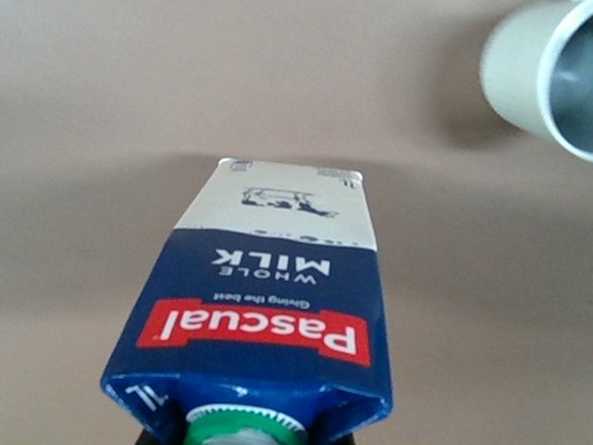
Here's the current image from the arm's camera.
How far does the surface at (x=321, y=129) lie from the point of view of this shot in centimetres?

37.7 centimeters.

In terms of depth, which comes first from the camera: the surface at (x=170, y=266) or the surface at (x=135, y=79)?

The surface at (x=170, y=266).

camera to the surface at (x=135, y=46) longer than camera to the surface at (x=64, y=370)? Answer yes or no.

No.

